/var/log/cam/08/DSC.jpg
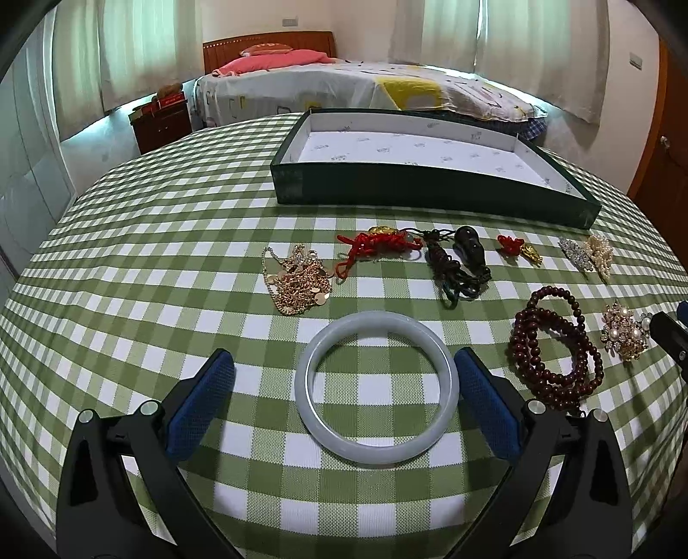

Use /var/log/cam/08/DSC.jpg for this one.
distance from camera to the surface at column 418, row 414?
Approx. 9.8 centimetres.
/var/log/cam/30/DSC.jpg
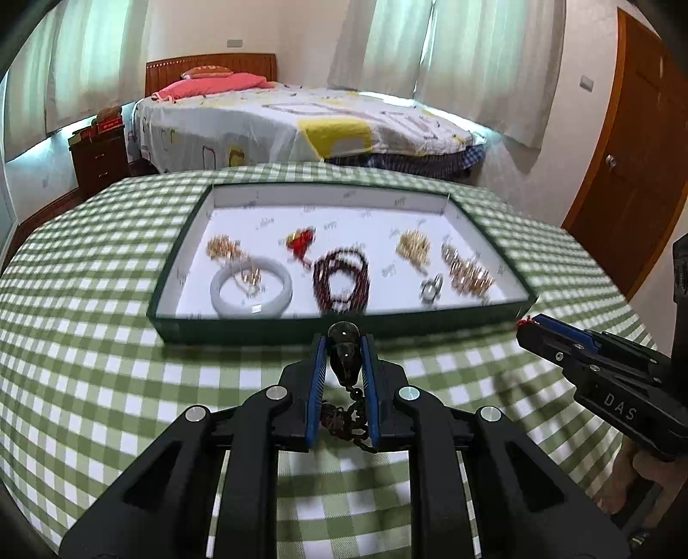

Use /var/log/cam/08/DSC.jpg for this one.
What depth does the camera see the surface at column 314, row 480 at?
Approx. 7.9 centimetres.
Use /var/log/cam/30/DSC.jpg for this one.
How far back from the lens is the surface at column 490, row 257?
Approx. 28.1 centimetres.
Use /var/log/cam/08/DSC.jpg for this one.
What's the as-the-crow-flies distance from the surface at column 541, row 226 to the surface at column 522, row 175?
Approx. 12.5 centimetres.
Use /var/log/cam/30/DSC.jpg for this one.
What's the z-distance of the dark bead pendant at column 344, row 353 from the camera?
Approx. 11.5 centimetres.
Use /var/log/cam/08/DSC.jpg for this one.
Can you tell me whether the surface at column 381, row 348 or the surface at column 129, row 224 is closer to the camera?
The surface at column 381, row 348.
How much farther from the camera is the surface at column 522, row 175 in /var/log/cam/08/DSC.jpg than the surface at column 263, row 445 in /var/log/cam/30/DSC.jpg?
21.8 centimetres.
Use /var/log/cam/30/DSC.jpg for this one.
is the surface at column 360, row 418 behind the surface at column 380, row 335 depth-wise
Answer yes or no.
No.
